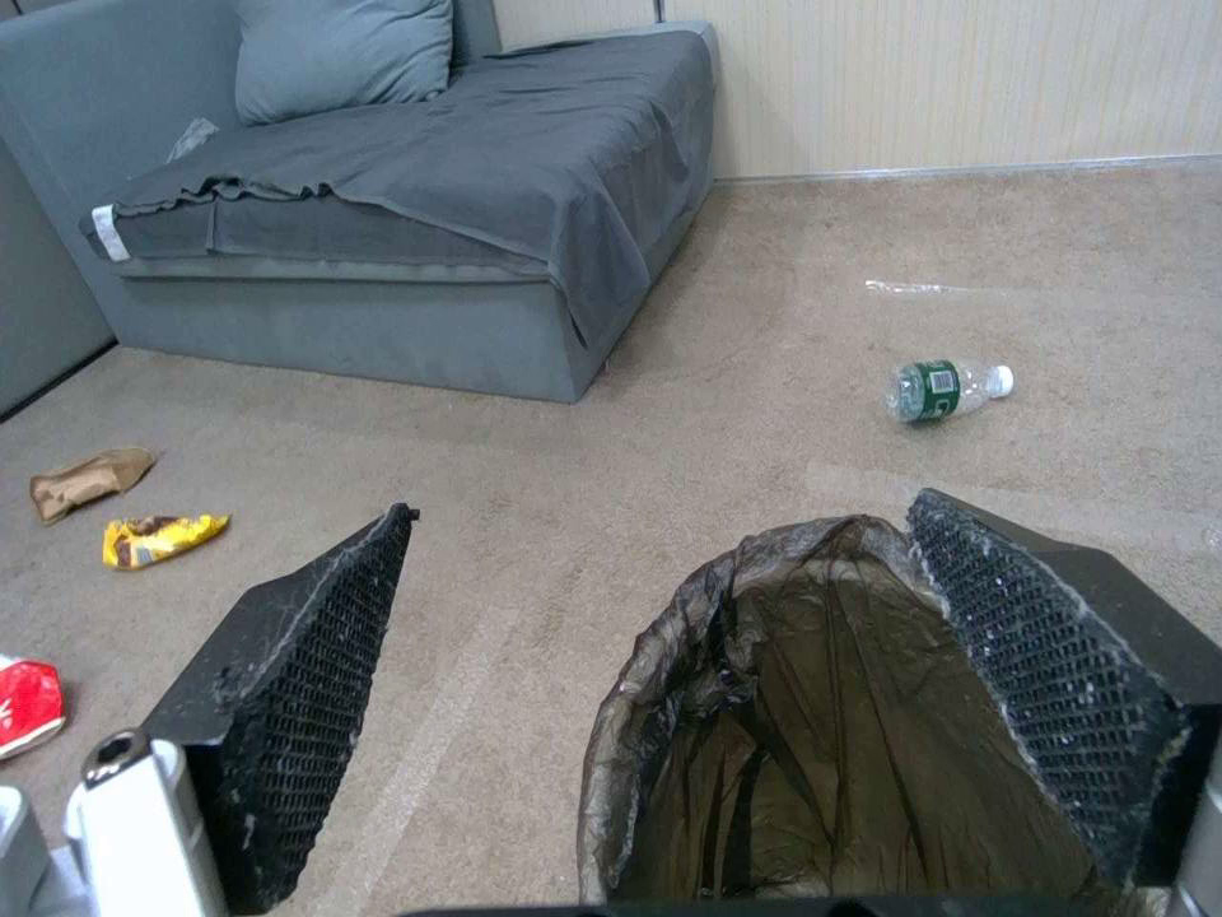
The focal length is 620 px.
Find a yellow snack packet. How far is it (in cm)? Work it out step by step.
Position in the image: (134, 543)
Opposite edges: (103, 546), (216, 535)
Apparent span = sqrt((216 - 103)**2 + (546 - 535)**2) = 114 px
Real span ~ 16.2 cm
Depth = focal length * real span / apparent span = 620 * 16.2 / 114 = 88.1 cm
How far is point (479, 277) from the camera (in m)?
0.890
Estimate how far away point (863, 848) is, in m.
0.404
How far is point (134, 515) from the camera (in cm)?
100.2
